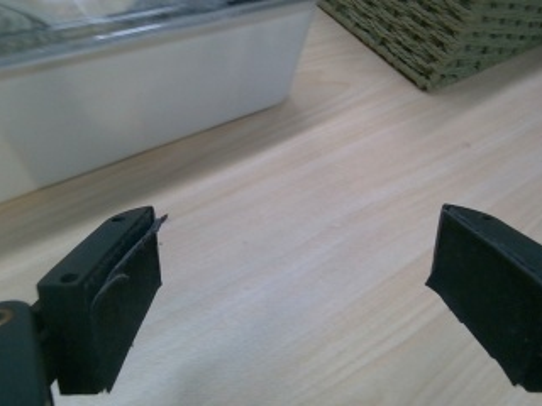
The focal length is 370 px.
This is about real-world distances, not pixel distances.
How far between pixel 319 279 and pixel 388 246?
0.046 meters

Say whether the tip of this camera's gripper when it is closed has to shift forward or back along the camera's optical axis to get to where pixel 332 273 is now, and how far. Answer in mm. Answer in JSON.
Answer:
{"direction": "forward", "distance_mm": 71}

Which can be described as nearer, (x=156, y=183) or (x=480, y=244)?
(x=480, y=244)

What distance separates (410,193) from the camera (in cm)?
22.3

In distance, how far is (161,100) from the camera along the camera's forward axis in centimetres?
18.3

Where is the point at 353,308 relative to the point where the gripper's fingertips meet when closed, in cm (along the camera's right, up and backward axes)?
(3.2, -4.3, -6.1)

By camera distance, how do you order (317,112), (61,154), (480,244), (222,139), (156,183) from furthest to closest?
1. (317,112)
2. (222,139)
3. (156,183)
4. (61,154)
5. (480,244)

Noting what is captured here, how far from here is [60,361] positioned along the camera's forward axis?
0.065 metres

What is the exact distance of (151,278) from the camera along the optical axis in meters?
0.089

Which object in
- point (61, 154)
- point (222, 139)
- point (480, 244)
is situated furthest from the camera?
point (222, 139)

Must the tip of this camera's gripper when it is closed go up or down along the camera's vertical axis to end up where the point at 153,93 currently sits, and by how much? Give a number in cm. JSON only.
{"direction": "up", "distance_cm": 6.0}

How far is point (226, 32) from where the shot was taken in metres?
0.172

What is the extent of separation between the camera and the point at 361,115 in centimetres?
25.7

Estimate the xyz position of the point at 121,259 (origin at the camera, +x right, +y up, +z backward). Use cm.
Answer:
(-3.1, -1.2, -7.5)

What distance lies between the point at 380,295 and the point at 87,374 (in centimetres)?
14.6

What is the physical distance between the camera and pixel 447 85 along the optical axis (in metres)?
0.293

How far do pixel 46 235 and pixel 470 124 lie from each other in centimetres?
28.0

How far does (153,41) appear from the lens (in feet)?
0.503

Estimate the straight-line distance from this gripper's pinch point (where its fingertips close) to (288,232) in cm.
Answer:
8.1

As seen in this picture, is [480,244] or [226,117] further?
[226,117]

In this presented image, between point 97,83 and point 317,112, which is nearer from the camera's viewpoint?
point 97,83

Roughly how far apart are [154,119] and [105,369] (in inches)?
5.79

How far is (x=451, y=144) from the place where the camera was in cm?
25.4

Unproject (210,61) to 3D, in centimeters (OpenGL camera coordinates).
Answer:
(-3.0, 7.0, -18.1)

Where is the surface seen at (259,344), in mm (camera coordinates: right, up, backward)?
(-5, -61, -159)

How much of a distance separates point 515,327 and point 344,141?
0.180 metres

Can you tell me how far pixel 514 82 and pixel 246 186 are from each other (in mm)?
258
